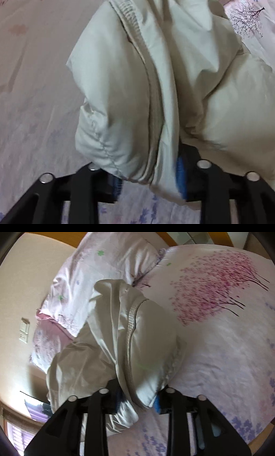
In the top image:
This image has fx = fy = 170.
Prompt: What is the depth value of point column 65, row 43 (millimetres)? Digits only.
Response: 165

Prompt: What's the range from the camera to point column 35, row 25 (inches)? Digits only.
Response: 5.8

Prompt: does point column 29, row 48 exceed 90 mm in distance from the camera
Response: Yep

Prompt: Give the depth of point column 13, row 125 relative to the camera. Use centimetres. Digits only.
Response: 11.0

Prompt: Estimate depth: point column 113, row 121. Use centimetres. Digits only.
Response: 7.4

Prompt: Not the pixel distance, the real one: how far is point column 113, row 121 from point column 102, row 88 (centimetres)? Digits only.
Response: 1.5

